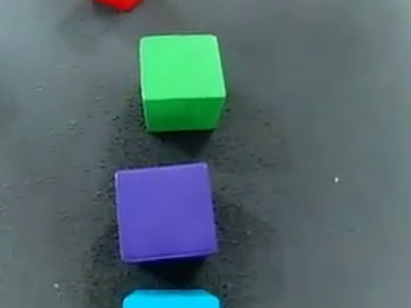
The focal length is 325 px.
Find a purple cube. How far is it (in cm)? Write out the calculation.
Pixel: (166, 213)
Edges: (117, 217), (212, 209)
Apparent size = √((212 − 117)² + (217 − 209)²) = 95 px
Physical size ≈ 3.0 cm
Depth = focal length × physical size ÷ apparent size = 325 × 3.0 ÷ 95 = 10.3 cm
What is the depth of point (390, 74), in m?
0.148
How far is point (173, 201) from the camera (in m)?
0.102
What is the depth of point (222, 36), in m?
0.150
